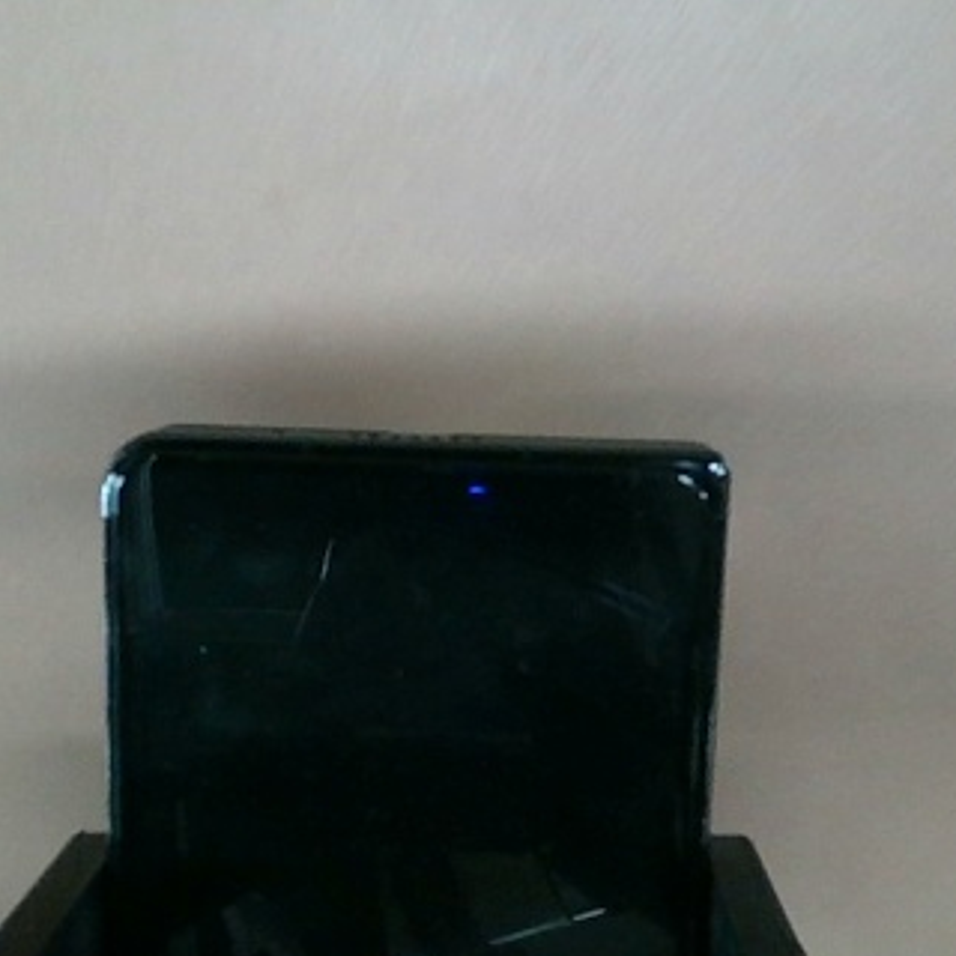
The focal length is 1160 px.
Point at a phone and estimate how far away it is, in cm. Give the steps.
Pixel: (410, 664)
Endpoints: (112, 785), (706, 785)
Apparent size = 706 - 112 = 594 px
Real size ≈ 7.0 cm
Distance = focal length · real size / apparent size = 1160 · 7.0 / 594 = 13.7 cm
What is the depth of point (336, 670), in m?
0.133
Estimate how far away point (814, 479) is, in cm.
19.4
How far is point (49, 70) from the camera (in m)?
0.178
